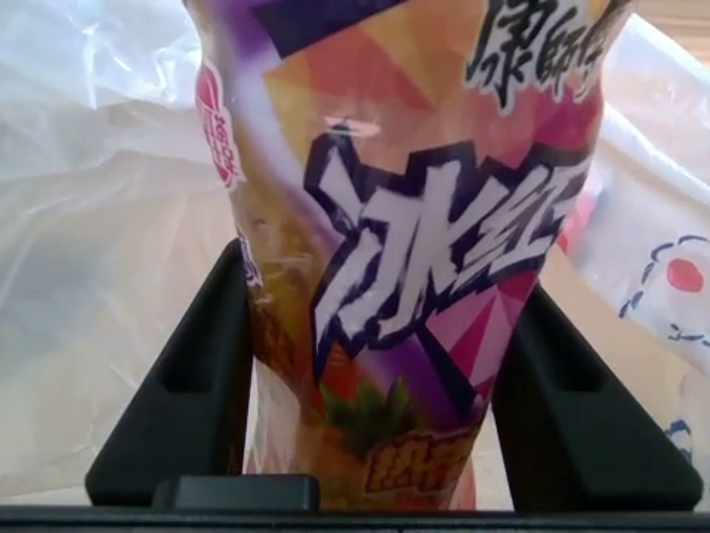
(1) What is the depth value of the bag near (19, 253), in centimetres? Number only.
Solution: 14.8
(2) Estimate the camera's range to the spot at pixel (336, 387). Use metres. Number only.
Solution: 0.080
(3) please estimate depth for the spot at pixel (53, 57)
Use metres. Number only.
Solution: 0.105
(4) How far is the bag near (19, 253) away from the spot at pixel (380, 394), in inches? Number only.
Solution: 5.3
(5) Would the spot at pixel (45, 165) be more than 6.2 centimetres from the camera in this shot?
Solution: Yes
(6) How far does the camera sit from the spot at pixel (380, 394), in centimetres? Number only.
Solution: 8.0
